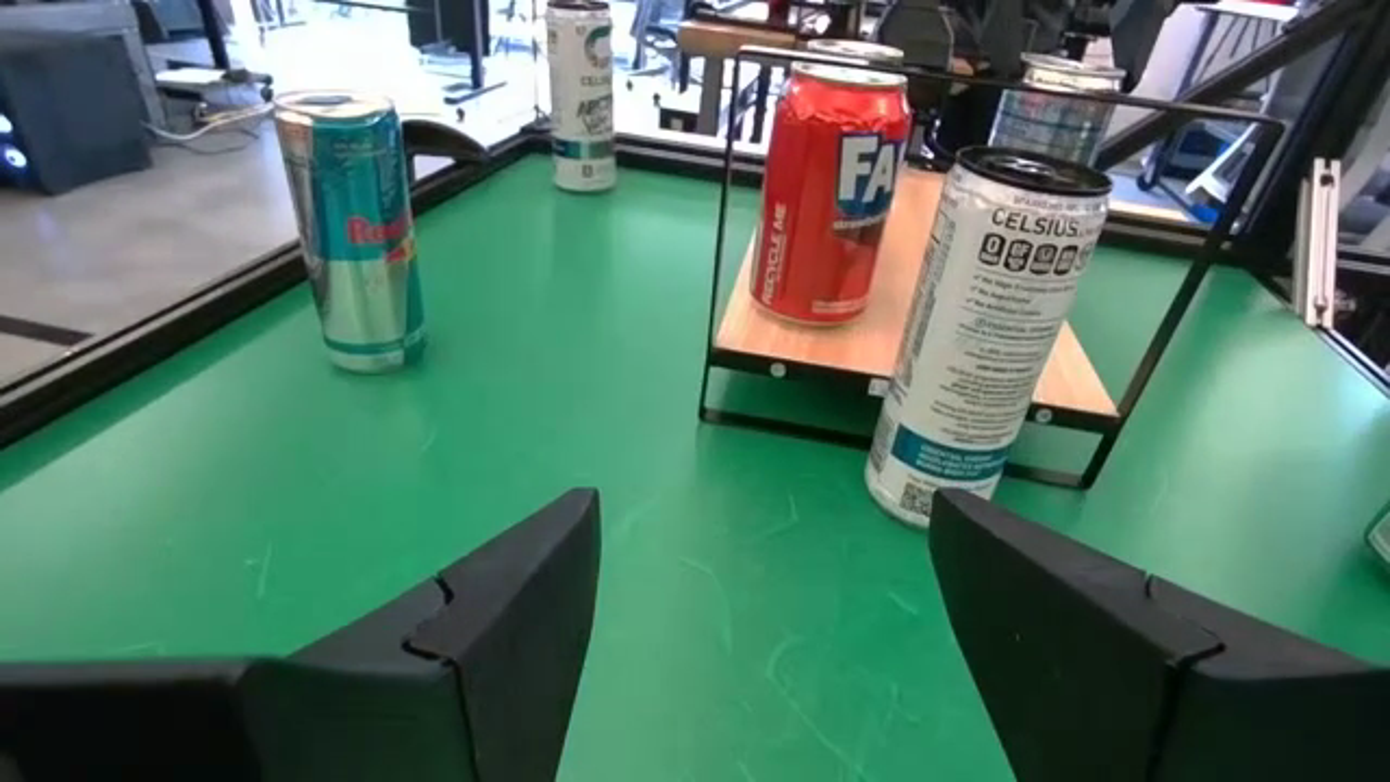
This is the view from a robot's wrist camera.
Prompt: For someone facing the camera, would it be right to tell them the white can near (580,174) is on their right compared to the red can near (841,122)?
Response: yes

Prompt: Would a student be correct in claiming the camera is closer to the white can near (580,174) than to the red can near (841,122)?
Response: no

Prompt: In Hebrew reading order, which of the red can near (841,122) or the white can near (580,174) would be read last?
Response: the white can

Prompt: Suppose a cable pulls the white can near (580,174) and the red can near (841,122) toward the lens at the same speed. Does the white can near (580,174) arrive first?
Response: no

